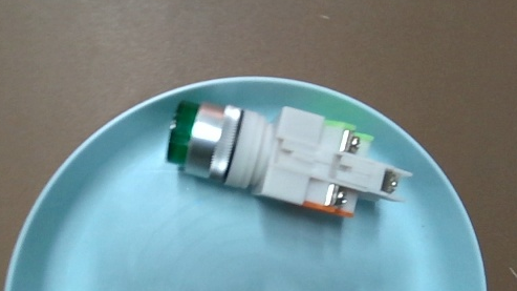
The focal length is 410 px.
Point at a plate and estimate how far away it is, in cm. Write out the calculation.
Pixel: (126, 234)
Edge pixels: (12, 260), (480, 260)
Span in the image = 480 − 12 = 468 px
True span ≈ 17.8 cm
Distance from the camera = focal length × true span ÷ span in the image = 410 × 17.8 ÷ 468 = 15.6 cm
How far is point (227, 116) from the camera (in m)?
0.140
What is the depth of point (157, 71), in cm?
16.4
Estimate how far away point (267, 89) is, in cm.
15.1
